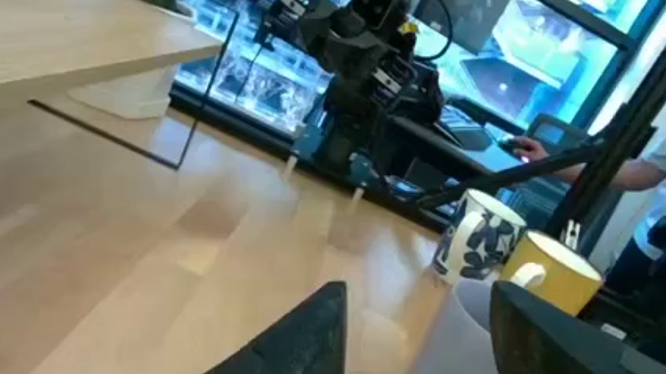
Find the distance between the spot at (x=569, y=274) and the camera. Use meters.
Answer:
It's about 0.484 meters away.
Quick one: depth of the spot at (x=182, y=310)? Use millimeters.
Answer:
Its depth is about 366 millimeters.
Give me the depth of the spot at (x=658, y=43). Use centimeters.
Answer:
324.8 centimeters, roughly.
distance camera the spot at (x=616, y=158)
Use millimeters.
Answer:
I'd estimate 719 millimeters.
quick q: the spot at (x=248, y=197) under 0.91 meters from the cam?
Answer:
Yes.
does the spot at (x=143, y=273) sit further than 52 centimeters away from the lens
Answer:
No.
